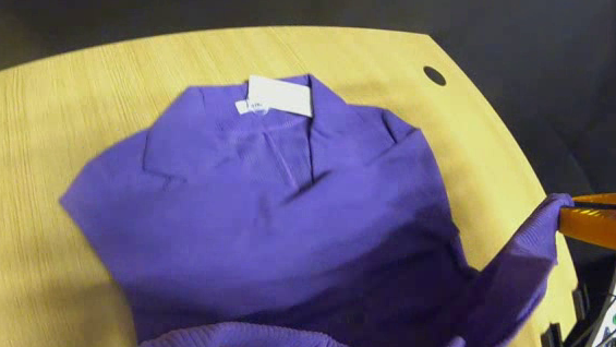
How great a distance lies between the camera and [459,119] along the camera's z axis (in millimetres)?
620

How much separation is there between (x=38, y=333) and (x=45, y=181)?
18.0 cm

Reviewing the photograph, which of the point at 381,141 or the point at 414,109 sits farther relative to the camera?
the point at 414,109

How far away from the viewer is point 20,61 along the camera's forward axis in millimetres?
329

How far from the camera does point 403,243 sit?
0.39 metres

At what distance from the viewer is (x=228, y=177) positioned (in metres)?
0.35

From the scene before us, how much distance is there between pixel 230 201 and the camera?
33.8 centimetres

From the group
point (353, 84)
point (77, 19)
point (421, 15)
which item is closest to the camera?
point (77, 19)

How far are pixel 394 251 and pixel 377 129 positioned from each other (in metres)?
0.20

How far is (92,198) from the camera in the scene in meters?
0.29

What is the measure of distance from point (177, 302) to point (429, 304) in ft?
0.89

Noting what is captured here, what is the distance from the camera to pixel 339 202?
0.38m

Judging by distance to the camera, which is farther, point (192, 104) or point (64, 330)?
point (192, 104)

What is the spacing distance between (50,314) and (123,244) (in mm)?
104

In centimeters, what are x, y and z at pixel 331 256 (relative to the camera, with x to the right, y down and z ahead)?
(2.7, 9.3, 34.3)

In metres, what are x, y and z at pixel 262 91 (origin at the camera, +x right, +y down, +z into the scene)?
(-0.055, -0.122, 0.443)

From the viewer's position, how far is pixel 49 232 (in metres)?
0.26

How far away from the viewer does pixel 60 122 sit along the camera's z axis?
12.92 inches

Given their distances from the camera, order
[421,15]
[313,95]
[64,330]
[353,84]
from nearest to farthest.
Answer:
[64,330] → [313,95] → [353,84] → [421,15]

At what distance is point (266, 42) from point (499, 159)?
489 mm

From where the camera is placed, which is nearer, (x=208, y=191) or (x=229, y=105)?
(x=208, y=191)

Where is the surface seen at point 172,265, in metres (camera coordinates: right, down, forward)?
(-0.118, 0.093, 0.282)

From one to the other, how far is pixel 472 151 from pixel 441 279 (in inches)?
11.93
